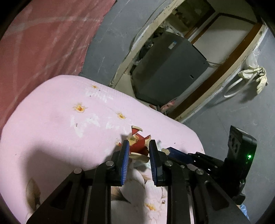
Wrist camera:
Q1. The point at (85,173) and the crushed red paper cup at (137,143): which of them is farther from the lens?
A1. crushed red paper cup at (137,143)

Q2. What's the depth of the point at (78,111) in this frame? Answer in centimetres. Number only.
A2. 12.2

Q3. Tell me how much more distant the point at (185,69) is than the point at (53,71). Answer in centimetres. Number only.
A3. 77.1

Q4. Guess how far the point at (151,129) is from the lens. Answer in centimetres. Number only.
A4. 20.2

